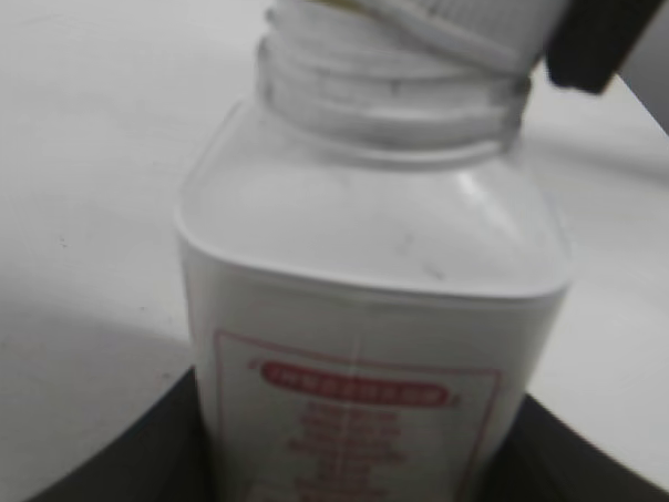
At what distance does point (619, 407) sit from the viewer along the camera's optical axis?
0.189 meters

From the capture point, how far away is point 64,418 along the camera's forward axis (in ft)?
0.465

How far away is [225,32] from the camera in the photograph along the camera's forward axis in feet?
1.180

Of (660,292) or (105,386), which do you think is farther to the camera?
(660,292)

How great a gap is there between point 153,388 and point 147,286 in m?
0.040

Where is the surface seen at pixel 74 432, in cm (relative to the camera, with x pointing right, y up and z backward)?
(-6.5, -4.5, -14.0)

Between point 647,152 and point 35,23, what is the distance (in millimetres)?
391

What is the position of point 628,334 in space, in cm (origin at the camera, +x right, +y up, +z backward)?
(11.6, -3.3, -22.1)

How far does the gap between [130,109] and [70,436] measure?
173mm

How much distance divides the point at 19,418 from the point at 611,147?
1.182ft

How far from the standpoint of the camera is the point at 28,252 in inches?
7.13

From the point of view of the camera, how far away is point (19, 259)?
17.8 centimetres

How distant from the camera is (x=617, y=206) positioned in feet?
0.984

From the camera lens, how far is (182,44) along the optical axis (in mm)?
331

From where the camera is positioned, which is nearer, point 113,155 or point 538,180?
point 113,155

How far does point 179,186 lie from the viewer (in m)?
0.224

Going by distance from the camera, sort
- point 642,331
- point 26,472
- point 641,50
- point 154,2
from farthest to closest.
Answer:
1. point 641,50
2. point 154,2
3. point 642,331
4. point 26,472

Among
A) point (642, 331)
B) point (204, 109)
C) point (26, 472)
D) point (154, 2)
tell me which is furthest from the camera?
point (154, 2)

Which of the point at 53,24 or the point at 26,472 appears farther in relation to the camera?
the point at 53,24

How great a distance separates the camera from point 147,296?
17.8 centimetres

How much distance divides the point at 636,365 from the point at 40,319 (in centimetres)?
20.5

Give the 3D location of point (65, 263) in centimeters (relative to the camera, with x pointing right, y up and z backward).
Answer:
(-8.9, -0.4, -18.1)

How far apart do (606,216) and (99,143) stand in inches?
9.96
